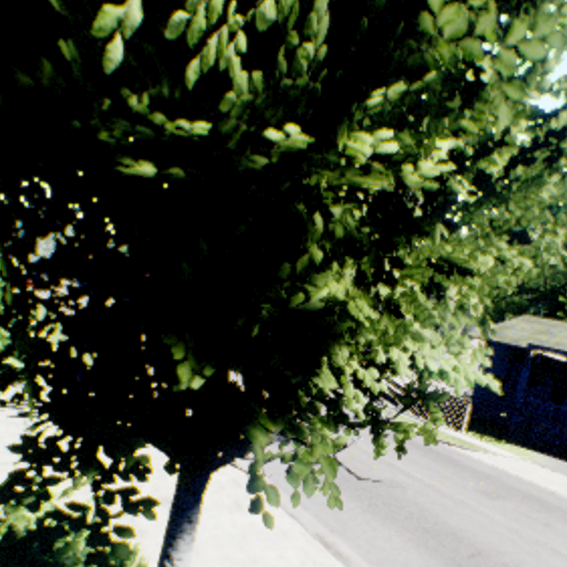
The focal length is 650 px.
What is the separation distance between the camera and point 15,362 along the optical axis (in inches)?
578

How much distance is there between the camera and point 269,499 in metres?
2.25

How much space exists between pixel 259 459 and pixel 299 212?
33.7 inches

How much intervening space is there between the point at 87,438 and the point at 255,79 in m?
1.43

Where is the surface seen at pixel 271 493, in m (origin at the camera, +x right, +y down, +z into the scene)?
(-0.04, 0.76, 2.26)

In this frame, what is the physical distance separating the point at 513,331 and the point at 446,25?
35.7 meters

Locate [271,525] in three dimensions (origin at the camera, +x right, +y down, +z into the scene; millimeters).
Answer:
(-45, 870, 2225)

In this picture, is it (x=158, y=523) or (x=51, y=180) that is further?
(x=158, y=523)

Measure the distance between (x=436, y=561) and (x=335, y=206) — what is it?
7322 mm

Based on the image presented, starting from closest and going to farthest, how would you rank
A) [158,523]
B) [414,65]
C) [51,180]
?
[414,65], [51,180], [158,523]

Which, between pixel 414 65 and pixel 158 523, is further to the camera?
pixel 158 523

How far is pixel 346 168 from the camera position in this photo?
6.16 feet

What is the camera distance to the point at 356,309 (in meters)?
2.29

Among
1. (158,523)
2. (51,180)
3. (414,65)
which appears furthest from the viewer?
(158,523)

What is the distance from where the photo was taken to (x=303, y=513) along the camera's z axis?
9.17m

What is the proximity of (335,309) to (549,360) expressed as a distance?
33019mm

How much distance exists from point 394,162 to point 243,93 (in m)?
0.55

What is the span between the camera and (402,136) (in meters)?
2.66

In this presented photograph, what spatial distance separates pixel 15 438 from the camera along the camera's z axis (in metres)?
10.3

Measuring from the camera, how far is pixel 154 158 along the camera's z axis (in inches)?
95.9

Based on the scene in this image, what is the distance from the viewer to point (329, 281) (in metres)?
2.44

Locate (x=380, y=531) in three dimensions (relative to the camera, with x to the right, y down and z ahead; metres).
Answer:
(1.43, 3.69, 9.02)
